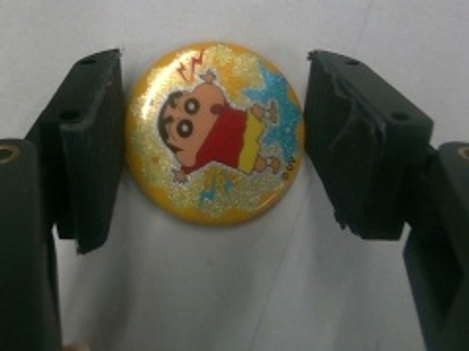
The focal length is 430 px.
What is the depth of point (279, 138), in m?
0.101
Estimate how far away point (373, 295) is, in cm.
10.2
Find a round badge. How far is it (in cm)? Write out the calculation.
Location: (212, 118)
Endpoints: (214, 44), (214, 222)
Apparent span = 222 - 44 = 178 px
True span ≈ 4.2 cm
Depth = focal length * true span / apparent span = 430 * 4.2 / 178 = 10.1 cm
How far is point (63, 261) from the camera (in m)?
0.101
